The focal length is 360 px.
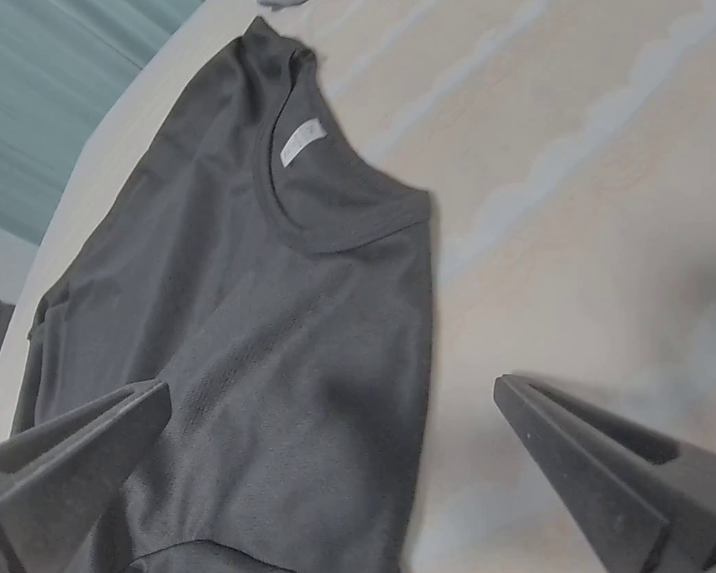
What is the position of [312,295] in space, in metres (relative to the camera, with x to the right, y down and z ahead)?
(-0.019, 0.004, 0.152)

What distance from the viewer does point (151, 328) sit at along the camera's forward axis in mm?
204

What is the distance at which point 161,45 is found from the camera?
1232 millimetres

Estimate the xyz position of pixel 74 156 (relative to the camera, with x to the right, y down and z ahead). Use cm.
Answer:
(-159.2, -65.8, 153.3)

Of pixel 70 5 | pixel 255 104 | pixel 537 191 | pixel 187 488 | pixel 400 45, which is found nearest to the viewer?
pixel 537 191

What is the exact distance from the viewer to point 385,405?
0.394ft

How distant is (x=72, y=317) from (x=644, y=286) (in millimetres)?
478

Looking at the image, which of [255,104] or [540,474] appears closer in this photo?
[540,474]

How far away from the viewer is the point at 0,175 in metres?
1.43

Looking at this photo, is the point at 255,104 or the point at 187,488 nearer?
the point at 187,488

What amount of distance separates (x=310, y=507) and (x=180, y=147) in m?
0.31

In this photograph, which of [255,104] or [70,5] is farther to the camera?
[70,5]

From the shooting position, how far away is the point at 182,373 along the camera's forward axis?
0.18 metres

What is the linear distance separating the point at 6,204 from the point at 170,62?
6.709 feet

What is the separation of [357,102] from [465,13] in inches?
3.29

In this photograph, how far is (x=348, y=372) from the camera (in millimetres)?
132

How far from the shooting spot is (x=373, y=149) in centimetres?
16.9

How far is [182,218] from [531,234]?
21.6 centimetres

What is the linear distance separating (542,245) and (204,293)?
0.18 meters

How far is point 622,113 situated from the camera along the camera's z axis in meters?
0.10

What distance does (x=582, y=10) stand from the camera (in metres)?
0.12

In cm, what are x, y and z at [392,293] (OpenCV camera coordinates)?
(1.3, 0.3, 13.3)

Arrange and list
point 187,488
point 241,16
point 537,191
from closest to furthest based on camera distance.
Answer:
point 537,191 < point 187,488 < point 241,16
